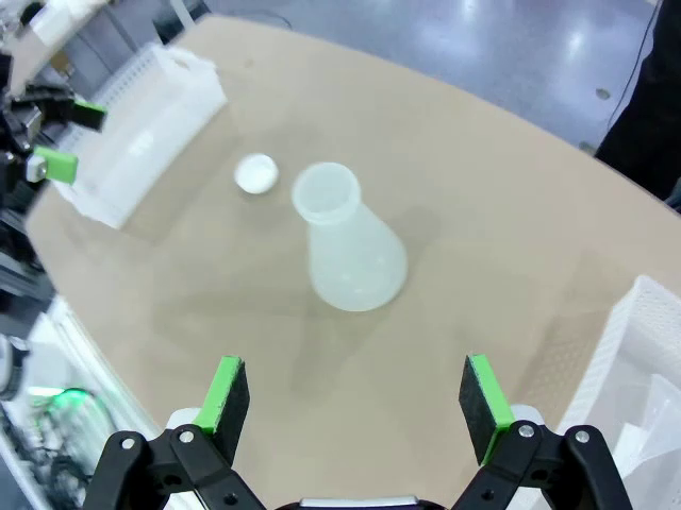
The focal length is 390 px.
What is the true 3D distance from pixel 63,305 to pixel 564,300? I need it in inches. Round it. About 35 inches.
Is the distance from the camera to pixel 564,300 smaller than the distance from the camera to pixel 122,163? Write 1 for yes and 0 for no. 1
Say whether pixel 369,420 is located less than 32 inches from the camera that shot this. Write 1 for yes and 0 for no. 1
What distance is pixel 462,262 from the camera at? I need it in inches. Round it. About 16 inches.
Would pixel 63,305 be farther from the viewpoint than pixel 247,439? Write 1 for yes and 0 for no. 1
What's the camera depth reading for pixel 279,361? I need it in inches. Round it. About 16 inches.
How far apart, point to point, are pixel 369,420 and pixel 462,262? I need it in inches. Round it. About 8 inches.
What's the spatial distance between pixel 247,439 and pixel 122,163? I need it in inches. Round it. About 15 inches.
